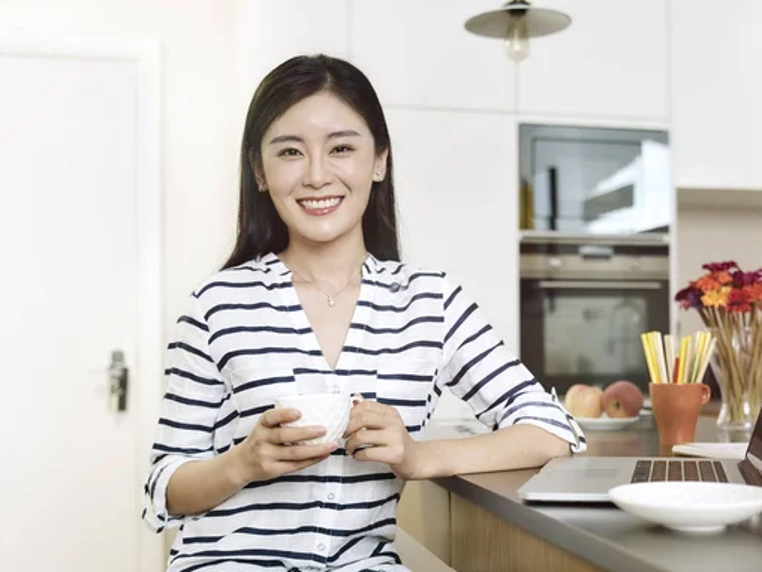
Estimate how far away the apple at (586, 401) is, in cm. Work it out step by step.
Endpoints: (563, 400), (602, 400)
Physical span ~ 7.3 cm
Span in pixels = 602 - 563 = 39 px
Focal length ~ 950 px
Depth = focal length * physical span / span in pixels = 950 * 7.3 / 39 = 177.8 cm
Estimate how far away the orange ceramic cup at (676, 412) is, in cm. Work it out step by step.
Endpoints: (669, 383), (669, 451)
Physical span ~ 10.7 cm
Span in pixels = 451 - 383 = 68 px
Depth = focal length * physical span / span in pixels = 950 * 10.7 / 68 = 149.5 cm
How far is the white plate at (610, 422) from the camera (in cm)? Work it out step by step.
Endpoints: (574, 419), (639, 419)
Physical span ~ 11.9 cm
Span in pixels = 639 - 574 = 65 px
Depth = focal length * physical span / span in pixels = 950 * 11.9 / 65 = 173.9 cm
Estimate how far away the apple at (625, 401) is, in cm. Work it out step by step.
Endpoints: (601, 399), (643, 399)
Physical span ~ 7.9 cm
Span in pixels = 643 - 601 = 42 px
Depth = focal length * physical span / span in pixels = 950 * 7.9 / 42 = 178.7 cm
